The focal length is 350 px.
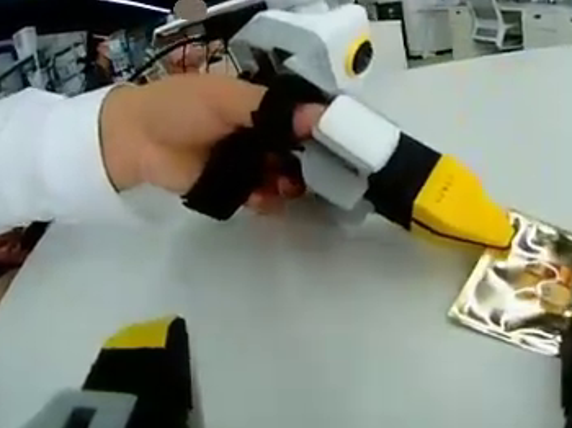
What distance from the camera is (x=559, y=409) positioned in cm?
7.4

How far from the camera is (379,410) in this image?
105mm

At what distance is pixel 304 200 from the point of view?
0.242 m

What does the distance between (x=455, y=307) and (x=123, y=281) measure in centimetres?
20.5

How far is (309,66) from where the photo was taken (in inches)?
5.44

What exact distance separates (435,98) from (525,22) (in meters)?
2.649

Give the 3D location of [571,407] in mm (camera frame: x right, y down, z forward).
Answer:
(68, 56, 56)

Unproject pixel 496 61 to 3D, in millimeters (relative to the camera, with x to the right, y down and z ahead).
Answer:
(351, -262, 466)

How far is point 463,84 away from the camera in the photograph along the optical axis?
382 millimetres

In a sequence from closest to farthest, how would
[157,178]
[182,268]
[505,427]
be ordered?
1. [505,427]
2. [157,178]
3. [182,268]

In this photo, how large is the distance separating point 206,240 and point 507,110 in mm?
301

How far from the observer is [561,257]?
0.109m

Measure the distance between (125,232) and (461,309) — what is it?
0.265 meters

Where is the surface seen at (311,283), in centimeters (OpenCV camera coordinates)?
(1.2, 3.5, 17.2)

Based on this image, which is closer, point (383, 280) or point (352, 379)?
point (352, 379)

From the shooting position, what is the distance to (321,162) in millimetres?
138

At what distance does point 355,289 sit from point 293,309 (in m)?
0.031

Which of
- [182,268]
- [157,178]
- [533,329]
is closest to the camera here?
[533,329]

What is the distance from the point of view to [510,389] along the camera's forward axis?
0.090 m

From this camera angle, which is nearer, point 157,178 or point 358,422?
point 358,422

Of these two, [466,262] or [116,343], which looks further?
[466,262]

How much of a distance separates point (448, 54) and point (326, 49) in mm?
4011

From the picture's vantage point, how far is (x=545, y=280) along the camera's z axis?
0.357 ft
